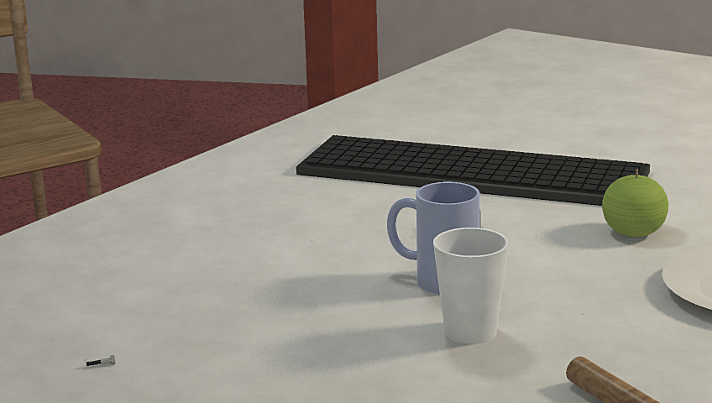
Quick check: how far is point x=121, y=98 from the keyboard seen at x=468, y=169?
10 ft.

Tell which is farther away: the keyboard seen at x=468, y=169 or point x=493, y=319.
The keyboard seen at x=468, y=169.

Estimate how far from the lens the cup seen at x=470, y=281 is.
4 ft.

Do you think point x=217, y=104 or point x=537, y=93 is closer to the camera?
Point x=537, y=93.

